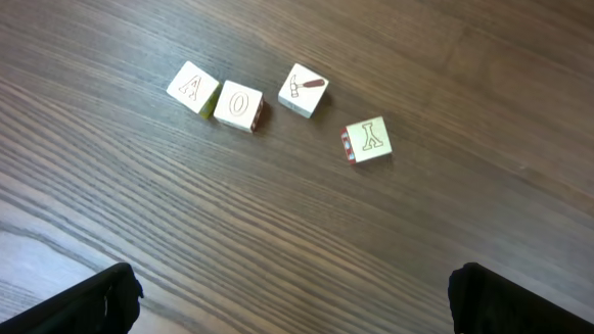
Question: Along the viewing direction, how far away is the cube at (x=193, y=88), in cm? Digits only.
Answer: 25.3

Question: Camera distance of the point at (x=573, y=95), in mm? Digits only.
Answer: 298

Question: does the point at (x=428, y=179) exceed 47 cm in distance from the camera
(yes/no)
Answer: no

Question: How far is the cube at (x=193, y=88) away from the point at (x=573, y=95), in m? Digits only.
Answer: 0.334

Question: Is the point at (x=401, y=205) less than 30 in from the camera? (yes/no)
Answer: yes

